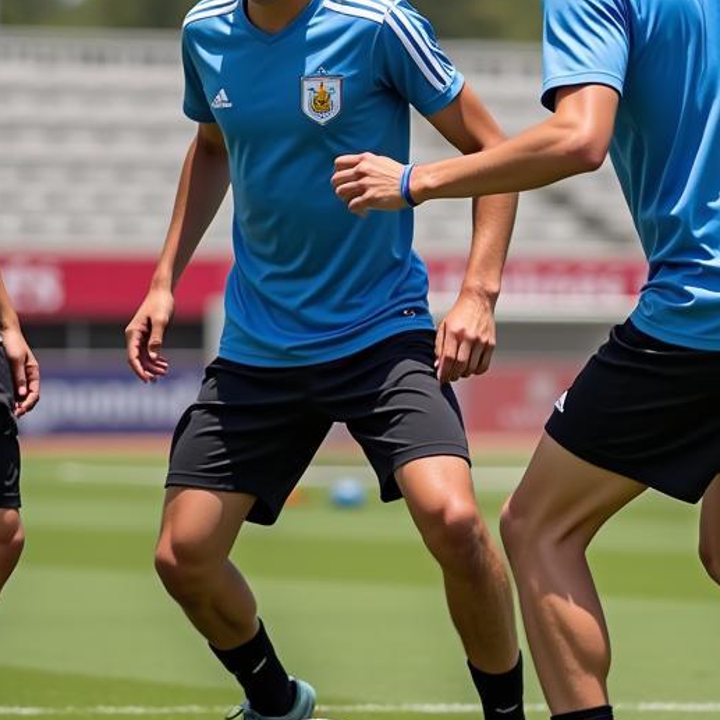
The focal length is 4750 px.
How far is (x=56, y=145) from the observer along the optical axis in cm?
7609

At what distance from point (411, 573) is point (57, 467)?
25.1m

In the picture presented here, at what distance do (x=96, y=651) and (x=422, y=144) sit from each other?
189 feet

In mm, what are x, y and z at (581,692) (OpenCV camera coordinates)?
(434, 653, 9324)

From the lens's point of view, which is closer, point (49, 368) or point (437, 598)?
point (437, 598)

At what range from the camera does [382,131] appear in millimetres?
11166

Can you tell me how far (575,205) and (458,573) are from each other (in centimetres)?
6646

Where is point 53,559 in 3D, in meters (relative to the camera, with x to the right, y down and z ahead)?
(-1.76, 1.14, 27.35)

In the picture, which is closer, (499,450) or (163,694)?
(163,694)

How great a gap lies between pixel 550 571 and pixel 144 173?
65.4 m

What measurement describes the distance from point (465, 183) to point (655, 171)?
0.69 meters

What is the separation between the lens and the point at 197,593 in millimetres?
11193

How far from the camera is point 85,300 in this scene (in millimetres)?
64484

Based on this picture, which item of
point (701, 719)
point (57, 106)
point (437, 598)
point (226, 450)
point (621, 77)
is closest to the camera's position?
point (621, 77)

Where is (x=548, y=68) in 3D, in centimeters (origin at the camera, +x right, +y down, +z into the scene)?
(35, -54, 887)

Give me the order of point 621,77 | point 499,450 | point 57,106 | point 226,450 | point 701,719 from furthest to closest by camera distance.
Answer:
point 57,106
point 499,450
point 701,719
point 226,450
point 621,77

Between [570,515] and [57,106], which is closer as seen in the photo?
[570,515]

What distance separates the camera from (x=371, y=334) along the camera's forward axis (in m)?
11.0

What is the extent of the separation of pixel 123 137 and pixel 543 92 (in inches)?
2705

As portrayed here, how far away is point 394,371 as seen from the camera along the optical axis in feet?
36.0

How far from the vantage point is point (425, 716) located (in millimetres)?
14693

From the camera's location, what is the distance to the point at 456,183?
868 cm

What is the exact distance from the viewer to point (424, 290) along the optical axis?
11295 mm
